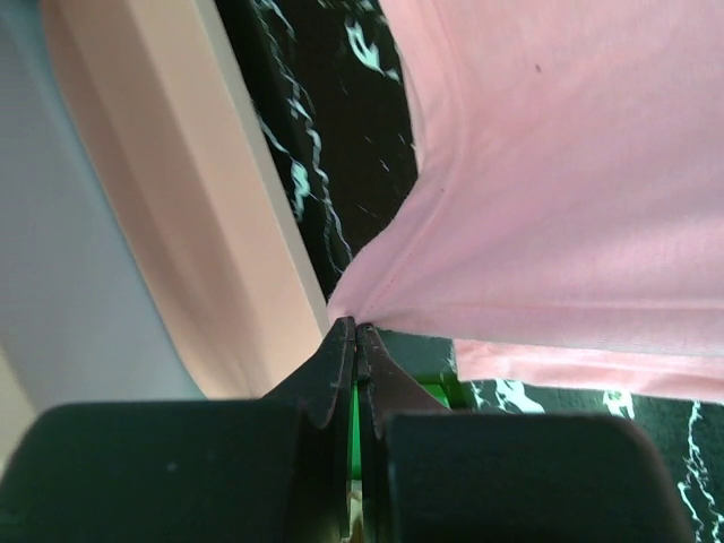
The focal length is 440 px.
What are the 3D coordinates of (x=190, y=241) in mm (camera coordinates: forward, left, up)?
(322, 127, 25)

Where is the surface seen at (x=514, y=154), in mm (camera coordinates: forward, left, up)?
(194, -67, 54)

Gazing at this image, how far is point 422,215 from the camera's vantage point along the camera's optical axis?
194 millimetres

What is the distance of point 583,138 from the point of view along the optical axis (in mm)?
185

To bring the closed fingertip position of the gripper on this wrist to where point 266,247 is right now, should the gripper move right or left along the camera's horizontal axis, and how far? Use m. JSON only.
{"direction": "left", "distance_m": 0.061}

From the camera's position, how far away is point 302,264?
0.923 ft

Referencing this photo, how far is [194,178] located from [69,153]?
0.135 m

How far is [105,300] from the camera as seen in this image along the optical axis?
35.2cm

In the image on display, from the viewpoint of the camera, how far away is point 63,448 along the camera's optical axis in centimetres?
3.1

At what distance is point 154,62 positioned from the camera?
0.277 meters

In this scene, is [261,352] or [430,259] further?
[261,352]

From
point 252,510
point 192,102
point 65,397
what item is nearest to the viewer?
point 252,510

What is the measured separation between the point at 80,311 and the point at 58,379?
0.170 ft

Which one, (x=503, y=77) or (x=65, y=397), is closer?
(x=503, y=77)

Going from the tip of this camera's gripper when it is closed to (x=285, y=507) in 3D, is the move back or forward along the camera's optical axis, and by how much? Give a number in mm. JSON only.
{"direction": "back", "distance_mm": 117}

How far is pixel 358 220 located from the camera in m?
0.273

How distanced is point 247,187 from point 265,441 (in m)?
0.260

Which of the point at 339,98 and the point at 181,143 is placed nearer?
the point at 339,98

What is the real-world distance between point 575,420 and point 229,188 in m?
0.278

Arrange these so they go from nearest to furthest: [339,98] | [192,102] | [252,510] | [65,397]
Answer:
[252,510] → [339,98] → [192,102] → [65,397]

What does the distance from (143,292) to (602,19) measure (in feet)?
1.206

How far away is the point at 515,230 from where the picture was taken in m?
0.197

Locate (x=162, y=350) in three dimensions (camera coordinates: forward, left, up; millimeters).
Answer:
(382, 175, -65)

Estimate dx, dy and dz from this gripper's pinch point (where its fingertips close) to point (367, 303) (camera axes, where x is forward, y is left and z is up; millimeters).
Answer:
(30, -3, 8)

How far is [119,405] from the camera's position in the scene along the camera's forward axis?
0.034 m

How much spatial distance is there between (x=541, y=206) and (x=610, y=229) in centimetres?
3.1

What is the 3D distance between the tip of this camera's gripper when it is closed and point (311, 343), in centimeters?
14.9
